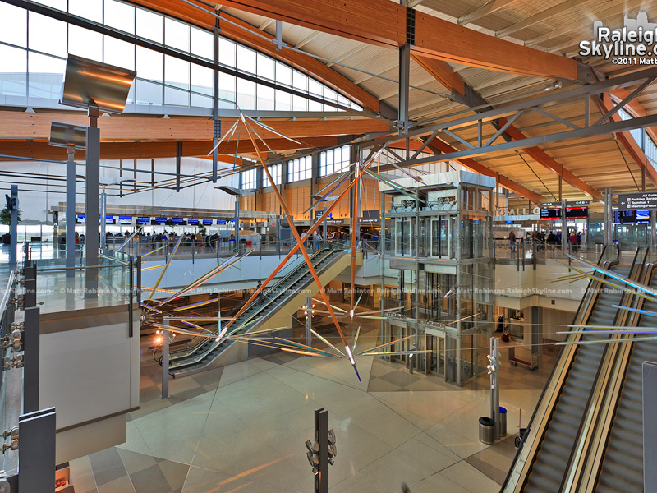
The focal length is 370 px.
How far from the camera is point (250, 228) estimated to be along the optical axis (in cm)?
2693

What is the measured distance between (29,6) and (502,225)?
1614 centimetres

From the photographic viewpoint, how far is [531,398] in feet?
32.2

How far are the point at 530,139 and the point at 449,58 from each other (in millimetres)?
6870

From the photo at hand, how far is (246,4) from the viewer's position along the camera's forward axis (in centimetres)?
424

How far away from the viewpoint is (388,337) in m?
11.9

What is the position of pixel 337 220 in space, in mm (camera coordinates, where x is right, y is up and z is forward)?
(544, 1615, 22840)

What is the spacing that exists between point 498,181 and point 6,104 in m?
21.5

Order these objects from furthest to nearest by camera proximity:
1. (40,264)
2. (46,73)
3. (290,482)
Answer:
(46,73) > (290,482) > (40,264)

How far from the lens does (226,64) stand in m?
14.5

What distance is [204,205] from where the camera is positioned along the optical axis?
30.3m

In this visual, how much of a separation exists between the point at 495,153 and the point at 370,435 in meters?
15.6

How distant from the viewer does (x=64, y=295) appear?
469 centimetres

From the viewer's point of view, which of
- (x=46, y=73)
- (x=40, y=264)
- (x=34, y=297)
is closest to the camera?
(x=34, y=297)

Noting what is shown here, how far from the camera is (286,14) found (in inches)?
176

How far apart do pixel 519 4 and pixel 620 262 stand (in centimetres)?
660

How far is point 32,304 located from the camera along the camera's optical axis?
371 centimetres

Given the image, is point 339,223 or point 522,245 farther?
point 339,223

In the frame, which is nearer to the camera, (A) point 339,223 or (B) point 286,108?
(B) point 286,108

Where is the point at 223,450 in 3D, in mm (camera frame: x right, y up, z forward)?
(-1840, -3589, 6451)

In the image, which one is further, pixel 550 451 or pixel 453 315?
pixel 453 315

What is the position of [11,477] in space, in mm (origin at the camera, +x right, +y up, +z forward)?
(-921, -671, 1070)

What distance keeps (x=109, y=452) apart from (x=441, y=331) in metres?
8.93
